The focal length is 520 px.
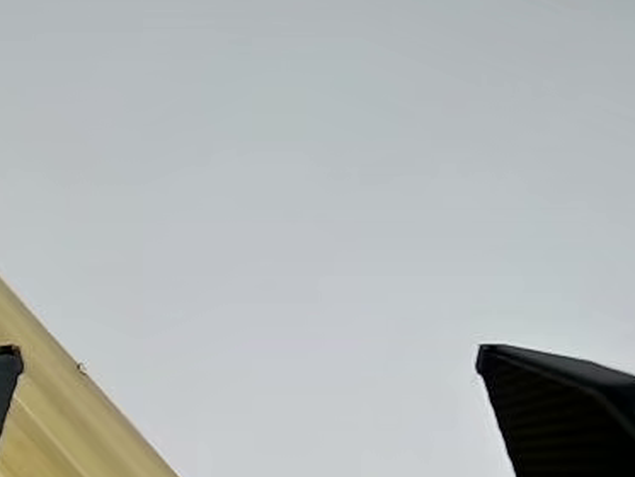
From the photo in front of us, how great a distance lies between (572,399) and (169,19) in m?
0.86

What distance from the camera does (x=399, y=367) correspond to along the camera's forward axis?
0.69 meters

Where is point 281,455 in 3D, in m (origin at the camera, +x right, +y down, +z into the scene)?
(-0.046, 0.290, 0.660)

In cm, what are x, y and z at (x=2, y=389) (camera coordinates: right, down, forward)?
(-5.7, 2.7, 8.5)

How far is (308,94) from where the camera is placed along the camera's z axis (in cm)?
78.8

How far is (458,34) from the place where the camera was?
0.82 m

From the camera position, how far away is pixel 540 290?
0.72m

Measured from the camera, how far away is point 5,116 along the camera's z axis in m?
0.79

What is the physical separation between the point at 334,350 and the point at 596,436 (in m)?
0.64

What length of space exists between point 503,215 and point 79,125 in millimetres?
628

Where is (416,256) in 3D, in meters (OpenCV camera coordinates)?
(0.133, 0.027, 0.731)

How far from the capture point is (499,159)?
0.77 metres

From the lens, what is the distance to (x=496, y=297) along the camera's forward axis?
0.72m

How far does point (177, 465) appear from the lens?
0.66 meters

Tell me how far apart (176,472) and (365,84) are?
611 millimetres

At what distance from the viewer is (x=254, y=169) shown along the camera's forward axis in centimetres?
76.1

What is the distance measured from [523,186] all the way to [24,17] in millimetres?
794

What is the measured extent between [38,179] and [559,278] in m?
0.75
